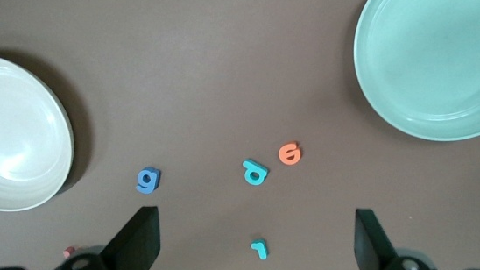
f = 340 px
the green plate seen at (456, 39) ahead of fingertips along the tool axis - 20.4 cm.
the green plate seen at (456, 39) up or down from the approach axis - Up.
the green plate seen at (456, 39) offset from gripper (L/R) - 19.8 cm right.
